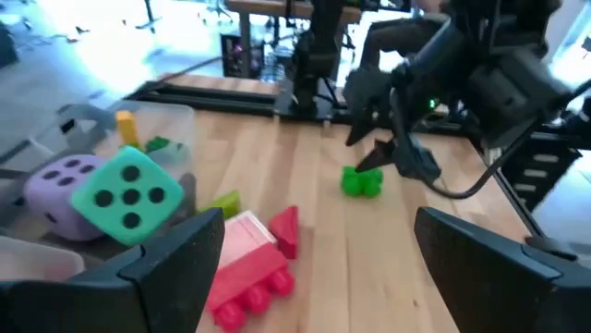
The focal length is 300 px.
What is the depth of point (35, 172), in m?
0.353
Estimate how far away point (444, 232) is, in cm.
9.0
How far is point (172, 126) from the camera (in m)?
0.601
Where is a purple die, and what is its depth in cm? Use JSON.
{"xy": [50, 186], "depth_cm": 33.1}
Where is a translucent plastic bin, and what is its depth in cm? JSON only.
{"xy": [31, 262], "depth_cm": 29.2}
